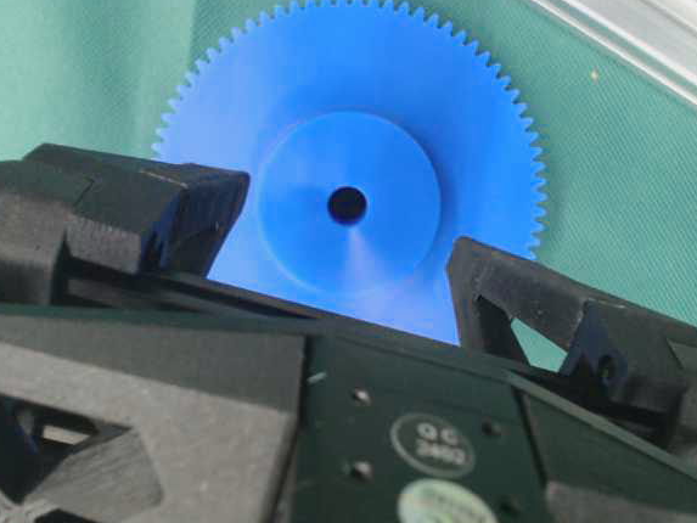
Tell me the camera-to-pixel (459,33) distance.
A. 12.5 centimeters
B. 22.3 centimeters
B
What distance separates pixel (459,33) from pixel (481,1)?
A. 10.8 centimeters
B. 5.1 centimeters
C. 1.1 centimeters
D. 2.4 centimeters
C
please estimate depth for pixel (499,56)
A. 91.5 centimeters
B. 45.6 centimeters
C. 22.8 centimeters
C
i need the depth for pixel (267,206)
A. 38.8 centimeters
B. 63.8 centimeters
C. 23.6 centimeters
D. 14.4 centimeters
C
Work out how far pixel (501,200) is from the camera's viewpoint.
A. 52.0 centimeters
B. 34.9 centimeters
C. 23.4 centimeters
C
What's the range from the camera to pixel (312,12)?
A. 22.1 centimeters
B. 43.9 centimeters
A
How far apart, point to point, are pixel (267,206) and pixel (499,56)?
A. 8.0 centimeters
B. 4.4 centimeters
A
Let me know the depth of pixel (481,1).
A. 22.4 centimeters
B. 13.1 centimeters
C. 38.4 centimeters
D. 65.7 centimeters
A
